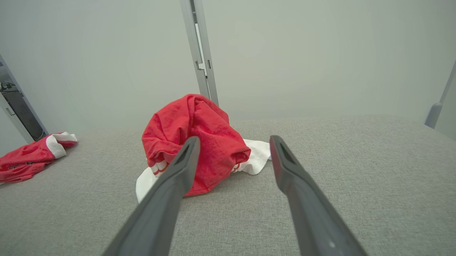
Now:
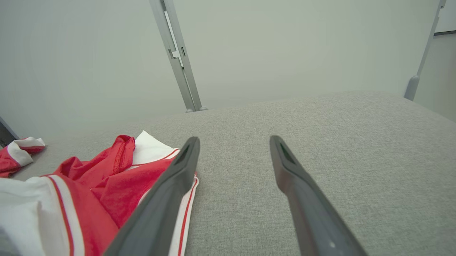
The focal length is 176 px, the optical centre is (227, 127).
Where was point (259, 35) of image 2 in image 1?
[283, 53]
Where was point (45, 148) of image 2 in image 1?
[77, 143]
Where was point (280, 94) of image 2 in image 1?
[299, 110]
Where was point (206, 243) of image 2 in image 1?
[233, 247]
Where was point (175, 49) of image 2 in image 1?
[201, 62]
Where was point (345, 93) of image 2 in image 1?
[366, 116]
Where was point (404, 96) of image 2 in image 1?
[425, 123]
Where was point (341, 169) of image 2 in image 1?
[363, 191]
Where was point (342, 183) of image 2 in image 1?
[365, 204]
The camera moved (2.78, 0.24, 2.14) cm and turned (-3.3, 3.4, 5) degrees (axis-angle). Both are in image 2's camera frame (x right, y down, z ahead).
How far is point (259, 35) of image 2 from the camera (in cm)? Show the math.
Same point in image 1: (283, 53)
Lens distortion: small
Without the rotation = (283, 53) rotated by (3.3, -3.4, -5) degrees = (266, 38)
Shift in x = 266 - 259 = 7 px, too small to triangulate
Depth ≈ 64.2 cm
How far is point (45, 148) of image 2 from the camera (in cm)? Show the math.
Same point in image 1: (77, 143)
Lens distortion: too large to triangulate
Depth ≈ 43.4 cm
